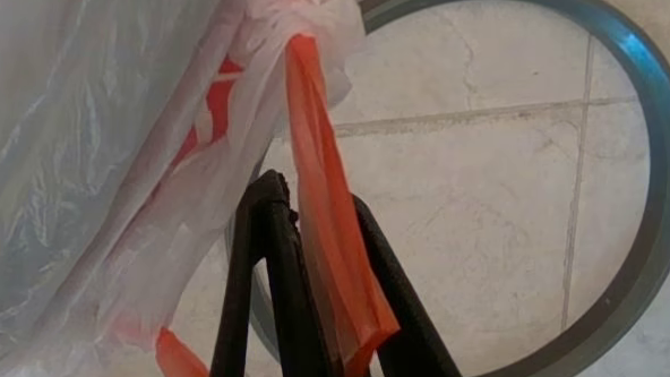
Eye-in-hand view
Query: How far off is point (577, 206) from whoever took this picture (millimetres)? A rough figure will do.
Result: 431 millimeters
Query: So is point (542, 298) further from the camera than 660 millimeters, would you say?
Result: no
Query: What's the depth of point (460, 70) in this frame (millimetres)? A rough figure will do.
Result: 391 millimeters
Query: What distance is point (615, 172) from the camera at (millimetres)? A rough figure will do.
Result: 428 millimeters
